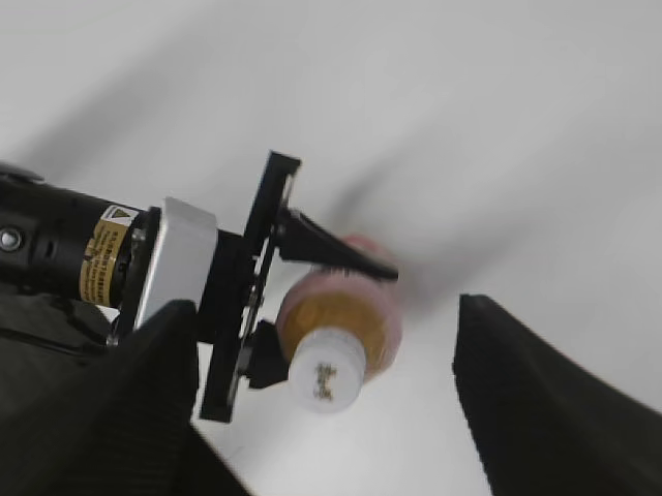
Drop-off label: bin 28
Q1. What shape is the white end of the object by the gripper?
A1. Round, like a short cylinder

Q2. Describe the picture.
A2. A black robot gripper is at a small orange object with a white end, above a plain white surface.

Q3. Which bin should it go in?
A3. It should go in bin 28.

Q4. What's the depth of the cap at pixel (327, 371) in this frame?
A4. 21.4 centimeters

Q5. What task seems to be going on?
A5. A robot gripper seems to be grasping or placing a small object on a white surface.

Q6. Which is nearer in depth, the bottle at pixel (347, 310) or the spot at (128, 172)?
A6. the bottle at pixel (347, 310)

